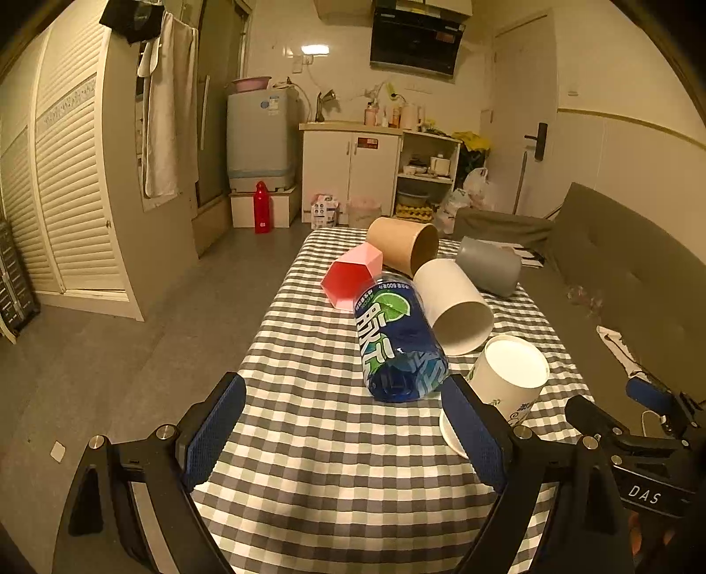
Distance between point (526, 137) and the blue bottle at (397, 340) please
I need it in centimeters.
About 187.9 cm, straight-line.
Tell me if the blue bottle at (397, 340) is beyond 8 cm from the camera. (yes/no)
yes
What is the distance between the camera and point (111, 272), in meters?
About 0.910 m from the camera.
